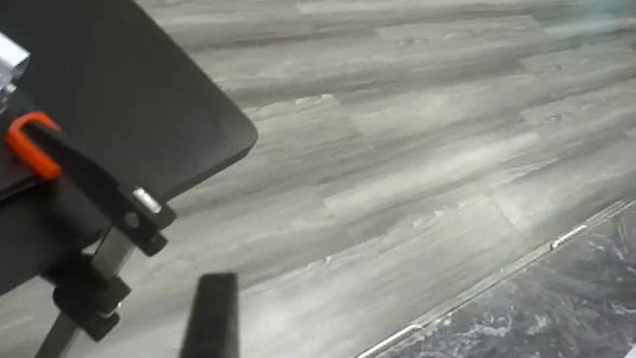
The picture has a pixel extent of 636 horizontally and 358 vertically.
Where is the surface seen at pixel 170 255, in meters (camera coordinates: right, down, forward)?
(-0.298, 0.154, 1.602)

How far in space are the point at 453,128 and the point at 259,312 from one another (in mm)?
1121

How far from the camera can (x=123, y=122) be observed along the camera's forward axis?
0.535 m

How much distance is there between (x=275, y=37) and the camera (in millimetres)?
2311

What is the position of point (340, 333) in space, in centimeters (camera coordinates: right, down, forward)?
(4.9, 33.3, 170.5)

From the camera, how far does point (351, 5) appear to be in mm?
2670

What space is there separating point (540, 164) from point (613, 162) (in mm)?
486

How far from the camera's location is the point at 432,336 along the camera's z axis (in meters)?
0.540

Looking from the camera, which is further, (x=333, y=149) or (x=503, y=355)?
(x=333, y=149)

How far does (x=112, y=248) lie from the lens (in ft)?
1.534

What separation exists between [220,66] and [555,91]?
1.537 metres

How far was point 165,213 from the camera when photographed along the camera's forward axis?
43.9 centimetres

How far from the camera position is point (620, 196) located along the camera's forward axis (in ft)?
9.268

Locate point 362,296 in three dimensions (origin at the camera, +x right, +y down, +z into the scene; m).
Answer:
(0.101, 0.269, 1.813)

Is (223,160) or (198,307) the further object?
(223,160)

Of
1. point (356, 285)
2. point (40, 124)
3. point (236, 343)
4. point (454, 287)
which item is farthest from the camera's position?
point (454, 287)

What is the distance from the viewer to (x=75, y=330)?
1.736 feet

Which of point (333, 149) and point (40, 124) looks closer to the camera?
point (40, 124)

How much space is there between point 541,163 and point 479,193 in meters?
0.429

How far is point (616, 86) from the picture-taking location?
11.378 feet

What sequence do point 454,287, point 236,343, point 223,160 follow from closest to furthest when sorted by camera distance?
point 236,343, point 223,160, point 454,287

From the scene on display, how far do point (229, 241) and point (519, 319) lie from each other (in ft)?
3.793

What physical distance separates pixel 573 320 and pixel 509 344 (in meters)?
0.091
